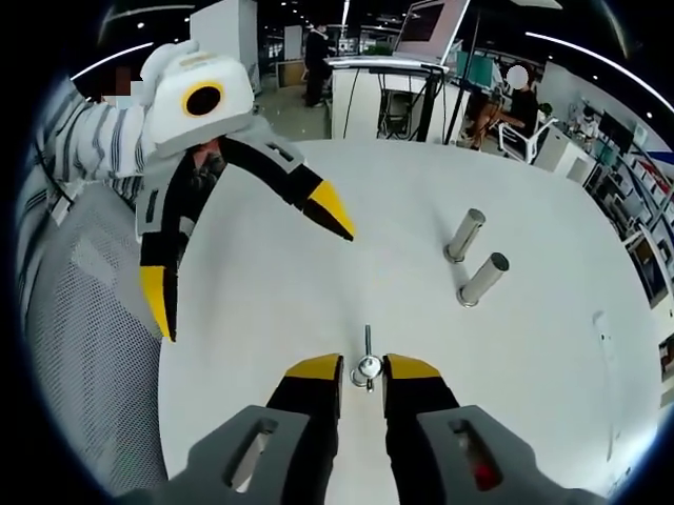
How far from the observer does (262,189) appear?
296mm

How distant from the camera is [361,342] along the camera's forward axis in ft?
0.580

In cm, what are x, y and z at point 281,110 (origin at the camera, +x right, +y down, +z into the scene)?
(-108.7, -230.7, 282.9)

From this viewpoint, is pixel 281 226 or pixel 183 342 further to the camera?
pixel 281 226

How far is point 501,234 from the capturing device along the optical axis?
26.5 centimetres

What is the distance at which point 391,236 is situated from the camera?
0.250 m

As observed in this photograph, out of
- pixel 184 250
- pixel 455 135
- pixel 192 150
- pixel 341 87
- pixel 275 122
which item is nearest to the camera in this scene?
pixel 192 150

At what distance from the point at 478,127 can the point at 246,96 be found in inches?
85.83

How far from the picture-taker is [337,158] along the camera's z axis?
0.352 metres

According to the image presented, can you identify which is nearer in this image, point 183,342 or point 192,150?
point 192,150

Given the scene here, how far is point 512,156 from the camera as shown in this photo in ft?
4.849

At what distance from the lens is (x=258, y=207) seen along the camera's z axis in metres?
0.272

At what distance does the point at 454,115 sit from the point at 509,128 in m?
0.554

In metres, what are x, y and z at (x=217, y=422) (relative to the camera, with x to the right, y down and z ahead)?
(-0.111, 0.137, 0.122)

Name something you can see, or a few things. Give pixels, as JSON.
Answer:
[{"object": "cotter pin", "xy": [365, 343]}]

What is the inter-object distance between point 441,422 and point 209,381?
0.614ft

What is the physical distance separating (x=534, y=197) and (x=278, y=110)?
12.030 feet

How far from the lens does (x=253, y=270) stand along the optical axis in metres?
0.214
